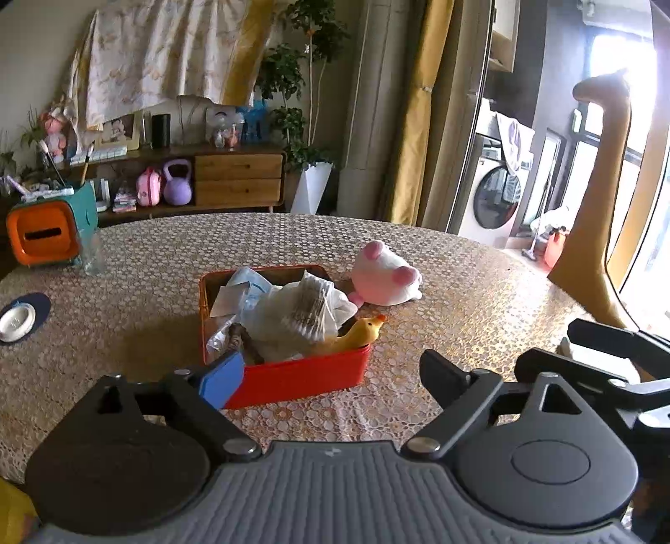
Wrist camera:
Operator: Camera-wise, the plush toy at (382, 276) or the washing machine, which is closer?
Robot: The plush toy.
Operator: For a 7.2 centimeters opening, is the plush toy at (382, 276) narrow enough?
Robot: No.
